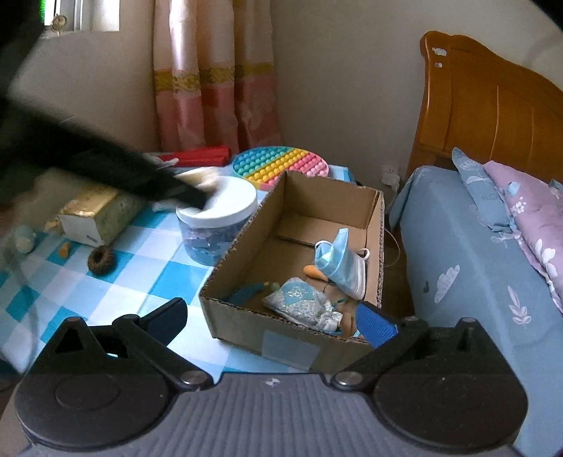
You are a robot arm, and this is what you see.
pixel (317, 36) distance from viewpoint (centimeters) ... 85
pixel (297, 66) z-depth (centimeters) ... 95
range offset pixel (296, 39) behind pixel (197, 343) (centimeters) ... 65
